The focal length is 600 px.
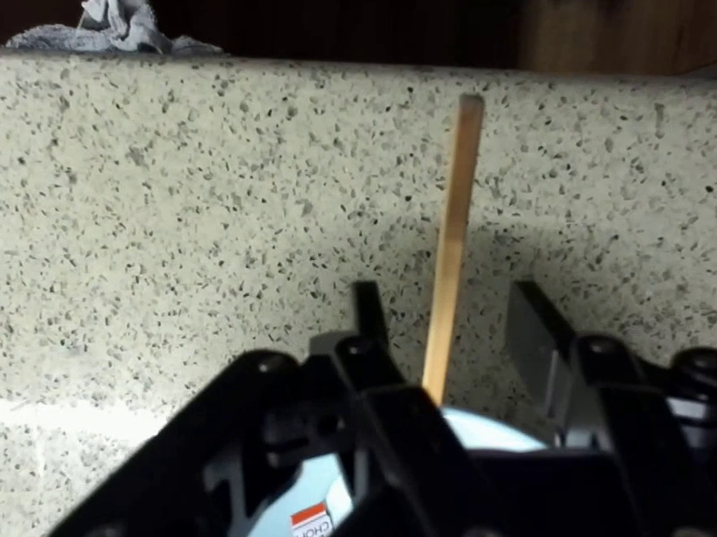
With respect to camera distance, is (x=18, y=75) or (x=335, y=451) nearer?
(x=335, y=451)

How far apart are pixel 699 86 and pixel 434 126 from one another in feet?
0.356

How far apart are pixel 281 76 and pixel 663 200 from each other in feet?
0.563

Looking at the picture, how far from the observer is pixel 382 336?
0.135 metres

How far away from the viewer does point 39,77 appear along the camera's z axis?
0.270m

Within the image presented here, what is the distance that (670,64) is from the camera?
3.382 ft

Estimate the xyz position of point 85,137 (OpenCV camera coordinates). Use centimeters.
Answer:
(-12.6, -6.1, 27.2)

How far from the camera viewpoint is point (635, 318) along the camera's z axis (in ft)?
0.868

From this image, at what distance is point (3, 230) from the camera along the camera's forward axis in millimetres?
283

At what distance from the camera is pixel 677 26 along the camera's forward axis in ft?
3.350

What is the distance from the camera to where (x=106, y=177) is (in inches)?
10.80

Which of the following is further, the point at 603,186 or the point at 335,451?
the point at 603,186

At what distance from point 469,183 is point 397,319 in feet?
0.442

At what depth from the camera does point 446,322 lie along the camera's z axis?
168 millimetres

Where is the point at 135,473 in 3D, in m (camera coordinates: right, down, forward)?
(-0.033, 0.031, 0.089)

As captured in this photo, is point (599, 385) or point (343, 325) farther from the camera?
point (343, 325)

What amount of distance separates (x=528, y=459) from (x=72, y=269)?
0.821ft

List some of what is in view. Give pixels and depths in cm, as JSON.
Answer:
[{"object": "counter", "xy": [142, 214], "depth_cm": 27.6}, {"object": "chopstick", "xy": [455, 214], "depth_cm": 15.1}]
